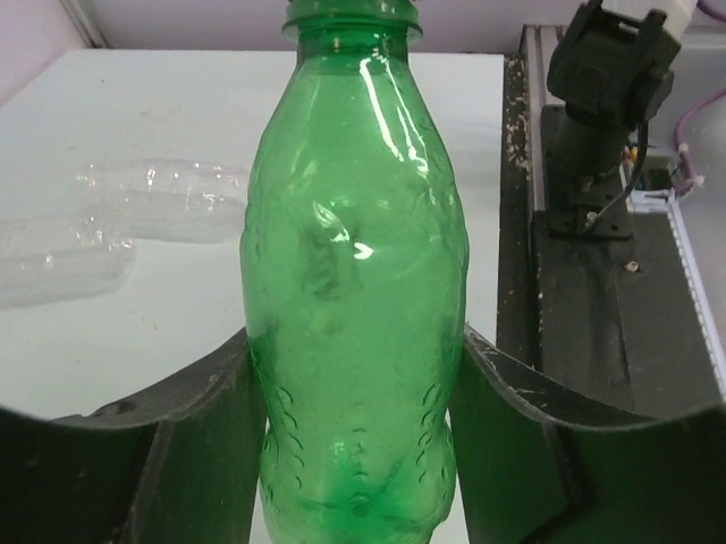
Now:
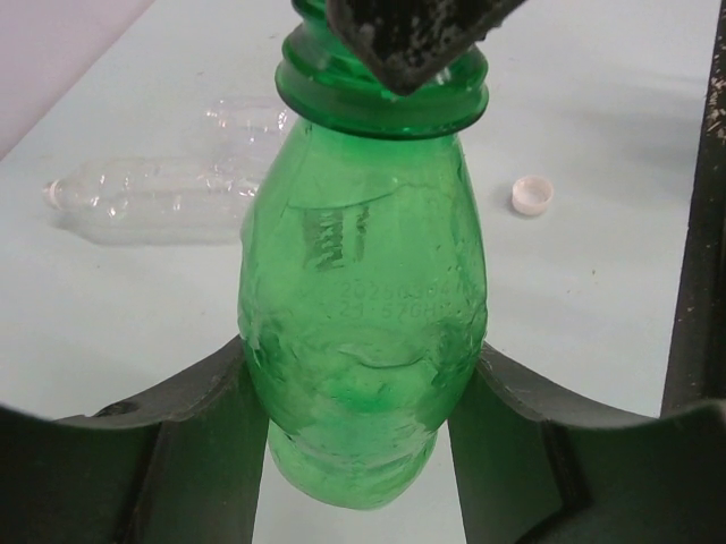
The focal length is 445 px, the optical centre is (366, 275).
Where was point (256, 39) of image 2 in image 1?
[127, 110]
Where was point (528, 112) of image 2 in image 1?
hidden
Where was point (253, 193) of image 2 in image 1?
[128, 243]
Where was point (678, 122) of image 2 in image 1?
[486, 155]
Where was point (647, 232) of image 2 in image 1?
[472, 238]
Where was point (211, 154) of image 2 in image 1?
[83, 213]
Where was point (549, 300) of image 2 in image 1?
hidden
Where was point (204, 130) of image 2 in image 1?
[76, 193]
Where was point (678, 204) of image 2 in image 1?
[493, 214]
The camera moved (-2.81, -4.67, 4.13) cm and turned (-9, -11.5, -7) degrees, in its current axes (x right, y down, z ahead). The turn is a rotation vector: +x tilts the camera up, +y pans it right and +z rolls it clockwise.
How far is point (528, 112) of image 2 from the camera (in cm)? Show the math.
In image 1: hidden, so can't triangulate
Depth by eye ≈ 40.9 cm
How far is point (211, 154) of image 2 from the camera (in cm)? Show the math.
In image 1: (83, 213)
Lens distortion: small
With the camera's turn undone = (83, 213) rotated by (9, 11.5, 7) degrees = (200, 122)
Disparity in y = 122 - 154 = -32 px
Pixels from centre = 122 - 275 = -153 px
Depth = (focal length · move down - pixels from centre · move ahead) / disparity = (445 · (-4.67) - (-153) · 4.13) / (-32) = (-2078.15 - (-631.89)) / (-32) = -1446.26 / (-32) = 45.2 cm
